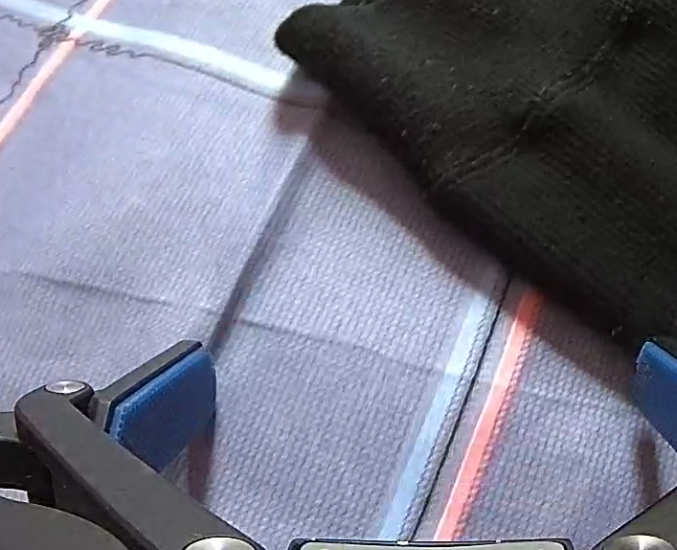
Question: How far off is the spot at pixel (443, 149) from whoever took this picture in centimeters?
Answer: About 18.0 cm.

Question: how far behind the spot at pixel (562, 527), depth-wise, is the spot at pixel (252, 108) in centimeters?
Answer: About 4.9 cm.

Question: I want the one farther from the camera, the spot at pixel (6, 401) or the blue plaid bedsheet seen at (67, 119).
Answer: The blue plaid bedsheet seen at (67, 119).

Question: I'd like the distance from the camera to the spot at pixel (345, 194). Use centimeters.
Answer: About 18.7 cm.

Question: Please determine how far apart the spot at pixel (425, 196) and the spot at pixel (309, 113) are. Use centimeters.
Answer: About 4.2 cm.

Question: What's the depth to the spot at pixel (425, 196) in centimeters?
Answer: About 18.2 cm.

